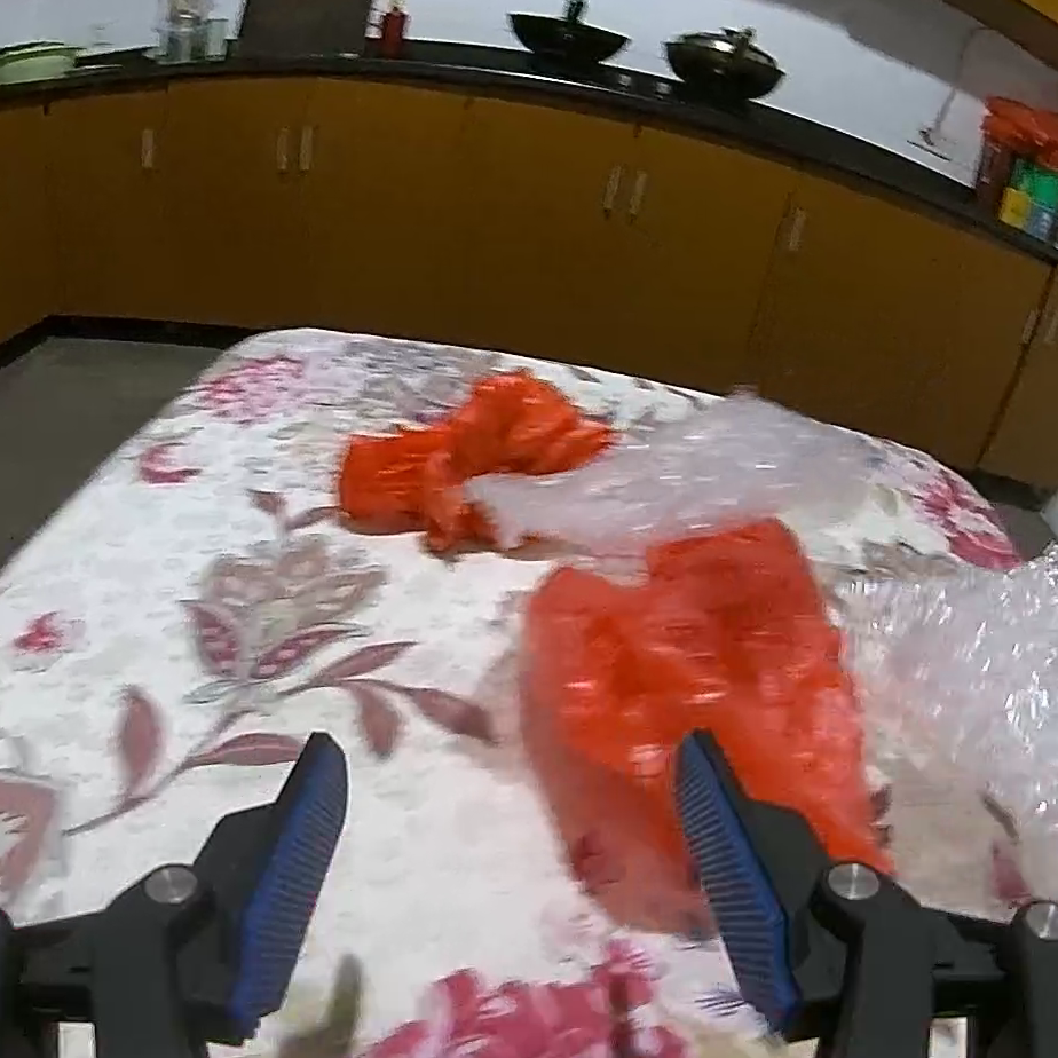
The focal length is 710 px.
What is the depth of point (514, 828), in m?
0.190
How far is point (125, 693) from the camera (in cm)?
20.0
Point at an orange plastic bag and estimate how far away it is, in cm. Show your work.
Pixel: (514, 425)
Endpoints: (353, 522), (580, 416)
Size in the image = √((580 - 353)² + (522 - 416)²) = 251 px
Real size ≈ 10.5 cm
Distance = focal length · real size / size in the image = 710 · 10.5 / 251 = 29.7 cm
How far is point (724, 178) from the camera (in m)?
1.341
